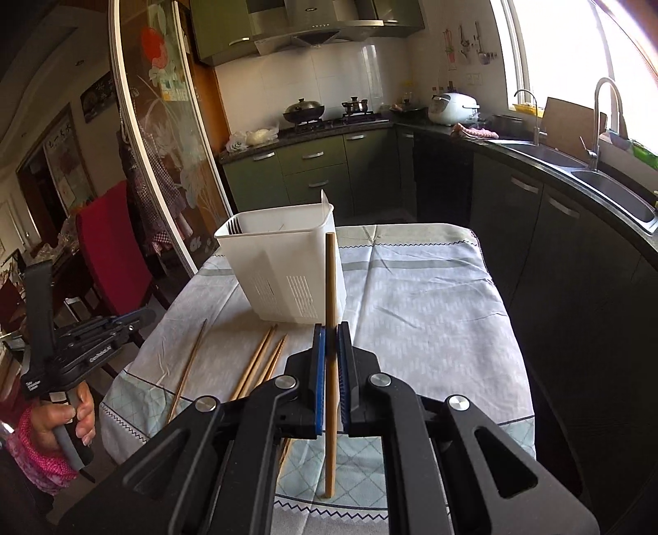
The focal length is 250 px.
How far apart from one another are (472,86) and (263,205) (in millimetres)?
1789

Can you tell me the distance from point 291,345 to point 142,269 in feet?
3.970

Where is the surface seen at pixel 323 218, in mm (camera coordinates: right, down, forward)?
(-4, -60, 285)

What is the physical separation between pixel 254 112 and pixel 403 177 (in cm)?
136.8

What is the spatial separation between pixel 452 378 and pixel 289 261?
23.4 centimetres

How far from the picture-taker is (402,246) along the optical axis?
469 mm

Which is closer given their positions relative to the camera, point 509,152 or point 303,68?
point 509,152

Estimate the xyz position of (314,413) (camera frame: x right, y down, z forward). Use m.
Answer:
(-0.004, 0.044, 0.069)

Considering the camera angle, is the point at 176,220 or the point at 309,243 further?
the point at 176,220

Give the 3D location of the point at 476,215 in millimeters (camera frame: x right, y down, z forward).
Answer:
(679, -257, 989)

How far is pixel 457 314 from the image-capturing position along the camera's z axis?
1.051 feet

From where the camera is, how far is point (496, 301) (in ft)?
1.030

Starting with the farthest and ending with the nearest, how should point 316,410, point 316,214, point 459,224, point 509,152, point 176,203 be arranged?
point 459,224
point 176,203
point 509,152
point 316,214
point 316,410

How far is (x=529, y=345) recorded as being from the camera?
29.08 inches

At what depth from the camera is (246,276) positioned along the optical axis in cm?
32.0

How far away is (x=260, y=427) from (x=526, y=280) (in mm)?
1021

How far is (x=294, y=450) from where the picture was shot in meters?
0.219

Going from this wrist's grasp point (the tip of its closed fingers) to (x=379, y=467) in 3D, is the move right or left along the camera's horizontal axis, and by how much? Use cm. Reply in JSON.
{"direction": "right", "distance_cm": 5.0}

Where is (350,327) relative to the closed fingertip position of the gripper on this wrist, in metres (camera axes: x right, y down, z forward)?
(0.031, 0.040, 0.213)

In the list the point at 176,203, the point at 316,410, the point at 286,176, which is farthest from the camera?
the point at 286,176

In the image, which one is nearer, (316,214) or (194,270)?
(316,214)

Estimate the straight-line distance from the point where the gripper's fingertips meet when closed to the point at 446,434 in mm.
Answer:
80

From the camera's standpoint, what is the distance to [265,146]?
5.119 ft

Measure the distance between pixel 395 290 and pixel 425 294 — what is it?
47 millimetres

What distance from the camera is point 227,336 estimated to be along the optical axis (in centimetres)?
36.9

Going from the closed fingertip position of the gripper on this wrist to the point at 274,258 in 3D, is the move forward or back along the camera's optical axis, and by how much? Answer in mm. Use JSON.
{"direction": "forward", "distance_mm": 156}

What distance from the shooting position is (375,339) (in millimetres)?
318
